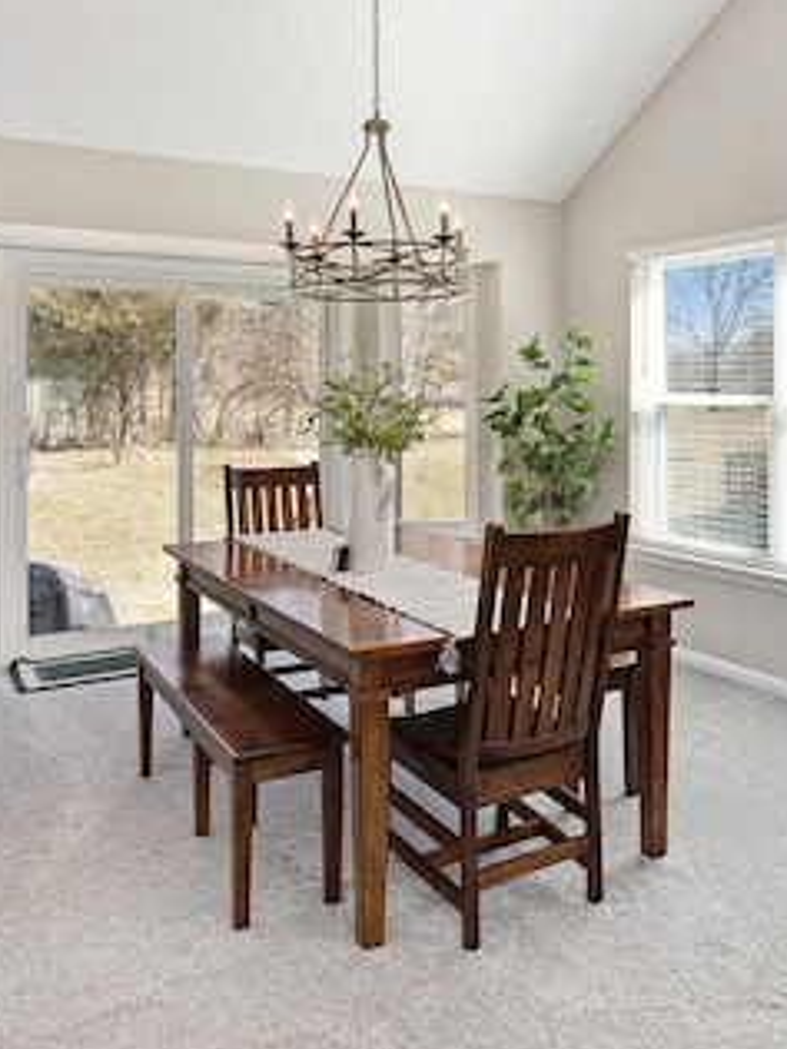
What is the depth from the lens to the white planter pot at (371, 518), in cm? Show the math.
Edges: (370, 451), (370, 571)
Actual span across the view ≈ 40.0 cm
Span in pixels = 571 - 451 = 120 px
Focal length ≈ 960 px
Distance from the camera = focal length × actual span / span in pixels = 960 × 40.0 / 120 = 320.0 cm
